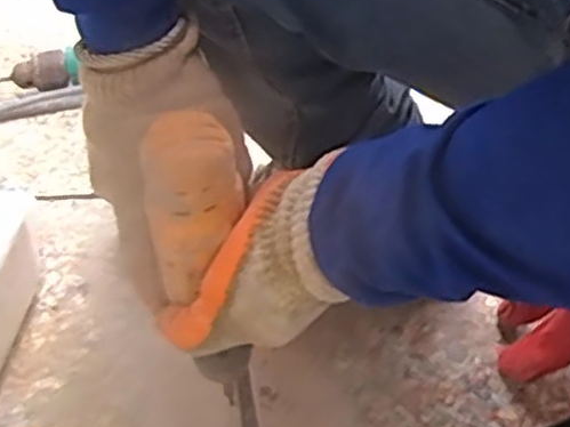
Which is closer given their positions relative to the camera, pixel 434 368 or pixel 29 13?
pixel 434 368

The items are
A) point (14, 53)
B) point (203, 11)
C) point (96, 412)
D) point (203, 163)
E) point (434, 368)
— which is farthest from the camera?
point (14, 53)

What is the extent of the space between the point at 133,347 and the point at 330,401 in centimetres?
15.2

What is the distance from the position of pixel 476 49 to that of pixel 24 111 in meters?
0.540

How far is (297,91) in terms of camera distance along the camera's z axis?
0.504m

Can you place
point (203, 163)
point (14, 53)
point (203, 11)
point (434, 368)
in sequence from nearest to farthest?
point (203, 163) < point (203, 11) < point (434, 368) < point (14, 53)

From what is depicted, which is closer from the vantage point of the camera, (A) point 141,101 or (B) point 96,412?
(A) point 141,101

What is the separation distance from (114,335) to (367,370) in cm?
19.3

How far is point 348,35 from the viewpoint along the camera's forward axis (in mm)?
445

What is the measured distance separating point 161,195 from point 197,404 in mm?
219

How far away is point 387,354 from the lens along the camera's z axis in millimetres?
602

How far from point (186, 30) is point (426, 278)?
0.625ft

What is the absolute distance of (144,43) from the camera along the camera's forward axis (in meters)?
0.400

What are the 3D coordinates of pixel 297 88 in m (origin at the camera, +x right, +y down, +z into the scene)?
(0.007, -0.079, 0.502)

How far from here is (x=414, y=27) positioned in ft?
1.357

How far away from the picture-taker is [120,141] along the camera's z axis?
1.371 ft

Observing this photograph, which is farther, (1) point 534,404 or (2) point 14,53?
(2) point 14,53

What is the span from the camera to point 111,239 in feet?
2.181

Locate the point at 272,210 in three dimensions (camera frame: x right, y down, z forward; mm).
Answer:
(-7, -1, 386)

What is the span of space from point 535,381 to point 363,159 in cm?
31.0

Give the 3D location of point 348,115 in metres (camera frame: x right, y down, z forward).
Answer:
(0.041, -0.064, 0.526)

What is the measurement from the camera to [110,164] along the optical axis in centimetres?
42.4

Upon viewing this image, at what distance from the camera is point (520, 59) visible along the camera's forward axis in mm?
388
